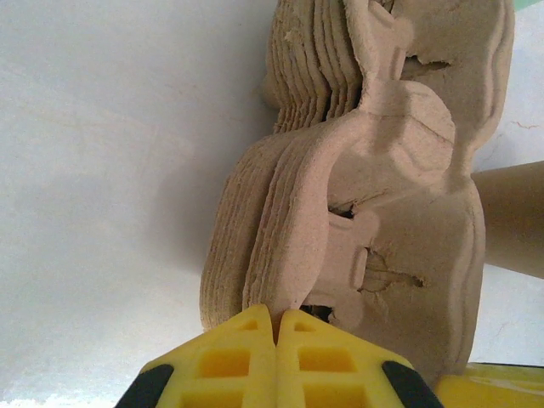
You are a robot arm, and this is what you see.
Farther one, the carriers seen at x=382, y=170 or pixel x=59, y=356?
Pixel x=59, y=356, it's more distant.
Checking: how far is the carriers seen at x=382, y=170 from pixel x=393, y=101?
approx 2.5 centimeters
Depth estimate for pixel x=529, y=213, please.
20.0 centimeters.
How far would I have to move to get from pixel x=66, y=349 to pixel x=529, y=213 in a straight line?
Roughly 25.9 centimeters in a straight line.
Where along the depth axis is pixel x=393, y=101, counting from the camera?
The depth is 11.3 centimeters.
